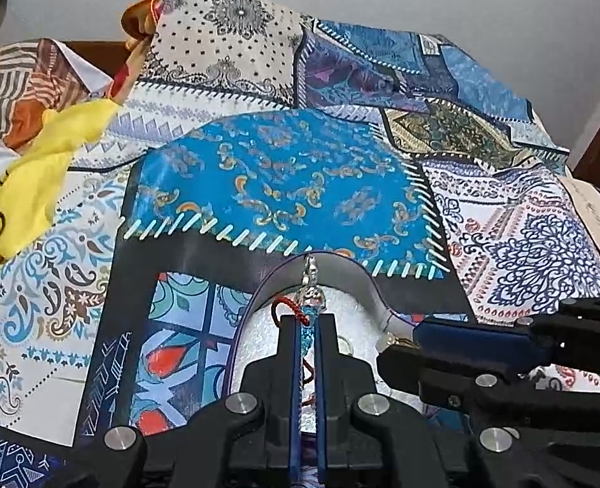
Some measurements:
1. the depth at the surface at x=423, y=190?
12.1 in.
2. the depth at the surface at x=288, y=50?
21.6 in.
3. the depth at the surface at x=425, y=43?
30.1 in.
4. the depth at the surface at x=71, y=198?
11.3 in.
5. the depth at the surface at x=194, y=271?
8.0 in.
